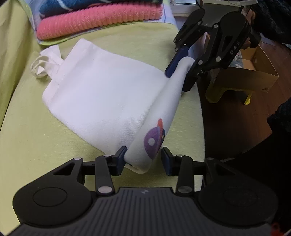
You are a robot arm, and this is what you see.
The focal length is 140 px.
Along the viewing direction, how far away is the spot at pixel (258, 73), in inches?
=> 14.2 in
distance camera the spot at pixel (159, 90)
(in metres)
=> 0.199 m
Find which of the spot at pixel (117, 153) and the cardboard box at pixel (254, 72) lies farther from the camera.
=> The cardboard box at pixel (254, 72)
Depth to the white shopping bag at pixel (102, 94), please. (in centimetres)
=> 20.3 cm
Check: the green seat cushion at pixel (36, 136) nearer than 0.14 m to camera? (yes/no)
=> No
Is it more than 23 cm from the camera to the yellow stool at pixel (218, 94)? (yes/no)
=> Yes
